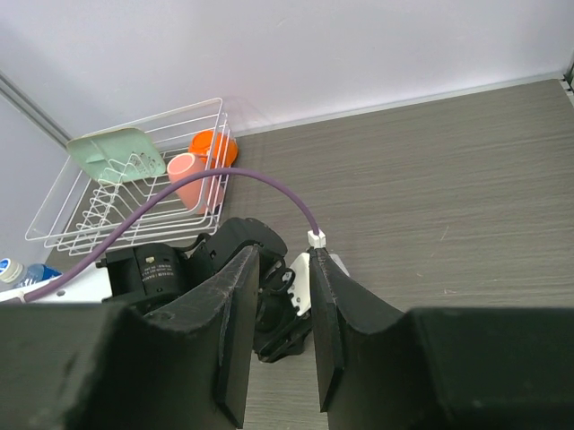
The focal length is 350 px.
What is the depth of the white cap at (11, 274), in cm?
52.5
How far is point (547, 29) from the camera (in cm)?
60.6
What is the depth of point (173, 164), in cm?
65.3
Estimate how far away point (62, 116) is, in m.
0.90
